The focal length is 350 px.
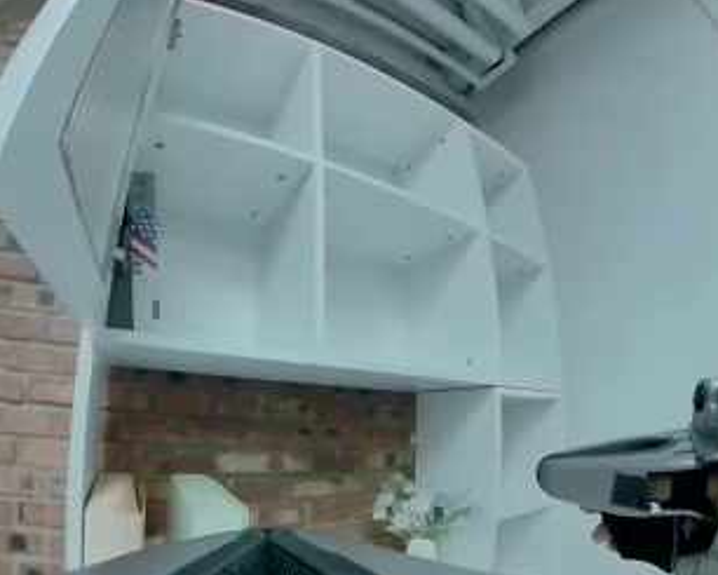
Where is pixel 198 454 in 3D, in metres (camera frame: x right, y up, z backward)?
(-0.301, -0.320, -0.582)

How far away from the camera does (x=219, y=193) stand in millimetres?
605

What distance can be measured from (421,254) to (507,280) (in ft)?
1.01

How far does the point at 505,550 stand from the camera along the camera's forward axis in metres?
0.79

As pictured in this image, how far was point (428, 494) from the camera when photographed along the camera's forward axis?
0.62 m

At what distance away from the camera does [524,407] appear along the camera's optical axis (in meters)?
0.89

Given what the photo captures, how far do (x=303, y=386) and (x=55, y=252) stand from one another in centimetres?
65.7

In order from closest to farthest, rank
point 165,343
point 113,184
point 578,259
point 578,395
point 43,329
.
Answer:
point 113,184
point 165,343
point 43,329
point 578,395
point 578,259

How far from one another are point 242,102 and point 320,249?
49.5 cm

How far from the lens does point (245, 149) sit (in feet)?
1.69

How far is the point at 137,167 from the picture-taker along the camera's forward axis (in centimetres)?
49.9

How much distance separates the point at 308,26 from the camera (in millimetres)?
1219

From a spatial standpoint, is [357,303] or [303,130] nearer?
[303,130]

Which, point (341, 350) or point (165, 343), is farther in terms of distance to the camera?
point (341, 350)

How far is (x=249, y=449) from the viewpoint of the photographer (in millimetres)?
647

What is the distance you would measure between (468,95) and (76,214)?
1.94 metres

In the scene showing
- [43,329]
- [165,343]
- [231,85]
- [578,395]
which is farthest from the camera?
[578,395]

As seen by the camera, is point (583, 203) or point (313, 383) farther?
point (583, 203)

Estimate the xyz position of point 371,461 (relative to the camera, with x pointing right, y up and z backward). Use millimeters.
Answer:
(46, -421, -816)

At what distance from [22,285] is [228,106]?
597 mm

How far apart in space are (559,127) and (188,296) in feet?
4.80

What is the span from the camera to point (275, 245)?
2.094 feet

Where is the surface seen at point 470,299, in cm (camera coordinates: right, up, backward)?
(23.7, -2.1, -77.4)
